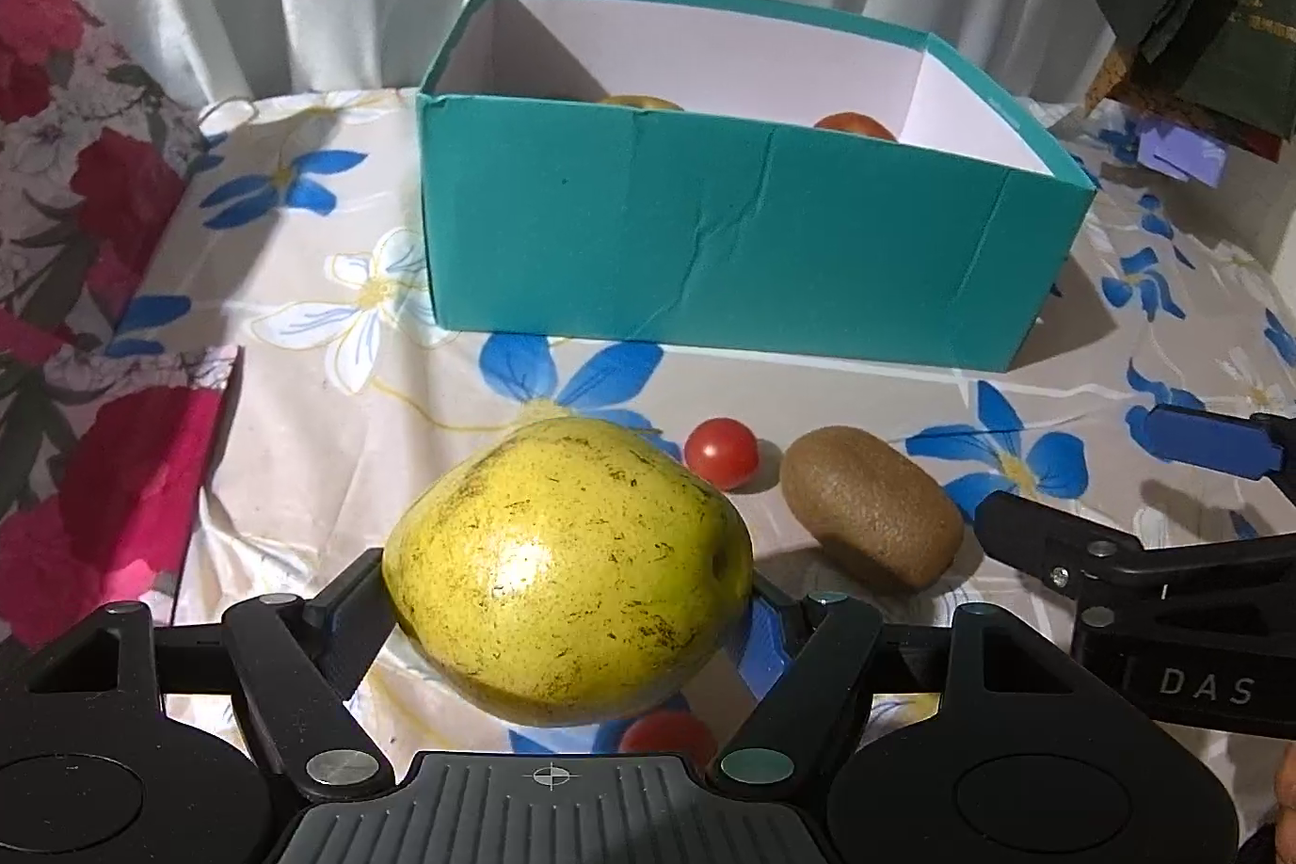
Query: Which half of the picture (left or right) would you mask so that the kiwi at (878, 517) disappears?
Result: right
Query: Suppose a cable pulls the yellow pear and the kiwi toward the lens at the same speed. Does the kiwi arrive first?
Result: no
Query: If a scanner read the photo column by column starting from the left, which would it reach first: the kiwi or the yellow pear?
Result: the yellow pear
Query: If the robot must push one through a tight opening, which is the riskier choice, the yellow pear or the teal box at (727, 223)?
Result: the teal box
Query: Suppose both were swapped for identical balls at the same spots. Which ball would appear larger, the kiwi or the yellow pear?
Result: the yellow pear
Query: If you resized a life-size image of the teal box at (727, 223) to match the actual dimensions of the yellow pear, would you be enlarging it?
Result: no
